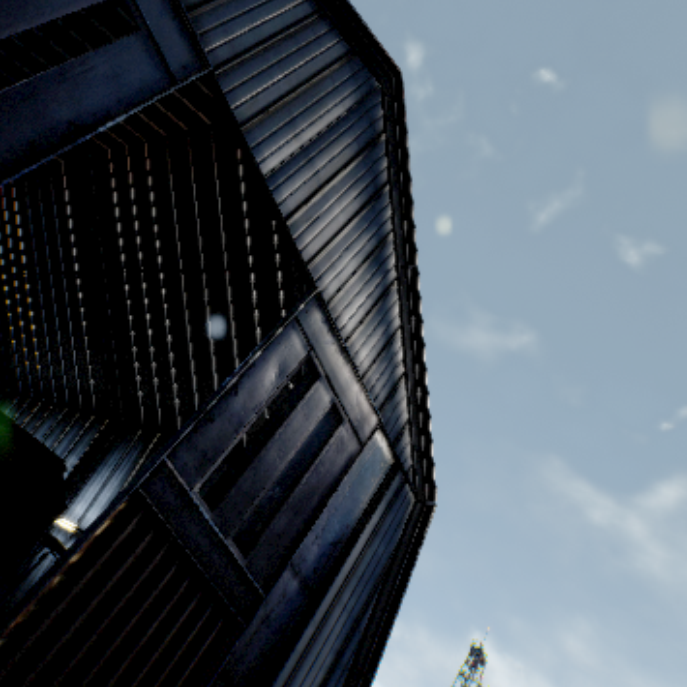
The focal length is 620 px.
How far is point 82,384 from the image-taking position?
108 feet

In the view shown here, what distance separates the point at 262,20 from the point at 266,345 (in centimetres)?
746

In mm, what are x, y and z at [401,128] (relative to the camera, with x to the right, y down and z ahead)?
(1695, -6314, 17557)

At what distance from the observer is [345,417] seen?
16475 mm

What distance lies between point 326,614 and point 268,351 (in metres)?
7.21

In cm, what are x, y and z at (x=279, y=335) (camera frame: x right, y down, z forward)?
(-149, -22, 1442)

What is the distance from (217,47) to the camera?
41.3 ft

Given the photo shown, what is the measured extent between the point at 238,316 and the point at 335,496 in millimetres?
9640

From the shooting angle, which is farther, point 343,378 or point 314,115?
point 343,378

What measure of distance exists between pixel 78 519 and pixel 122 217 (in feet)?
43.6

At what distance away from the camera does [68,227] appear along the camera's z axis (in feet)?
101

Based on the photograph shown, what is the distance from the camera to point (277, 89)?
1401 centimetres

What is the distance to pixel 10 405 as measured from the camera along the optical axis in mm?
37737

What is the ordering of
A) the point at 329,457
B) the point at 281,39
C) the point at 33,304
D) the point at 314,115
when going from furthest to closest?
1. the point at 33,304
2. the point at 329,457
3. the point at 314,115
4. the point at 281,39

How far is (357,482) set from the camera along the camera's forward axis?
17297 mm

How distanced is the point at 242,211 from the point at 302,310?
9.06 metres

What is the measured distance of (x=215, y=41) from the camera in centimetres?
1255

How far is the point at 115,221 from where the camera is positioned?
28080 millimetres

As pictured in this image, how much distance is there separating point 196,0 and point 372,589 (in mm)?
15591

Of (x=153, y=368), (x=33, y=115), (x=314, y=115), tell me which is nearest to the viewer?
(x=33, y=115)

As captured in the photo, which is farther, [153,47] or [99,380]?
[99,380]

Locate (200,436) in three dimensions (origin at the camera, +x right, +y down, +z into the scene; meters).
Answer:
(-2.91, 1.84, 12.90)

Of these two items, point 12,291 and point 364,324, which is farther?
point 12,291
